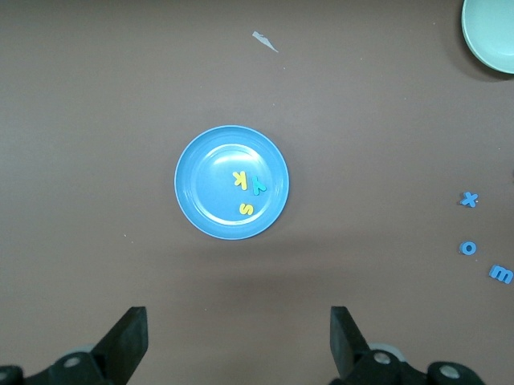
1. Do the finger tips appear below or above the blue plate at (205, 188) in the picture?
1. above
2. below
2
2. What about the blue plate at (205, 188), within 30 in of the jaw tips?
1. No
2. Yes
2
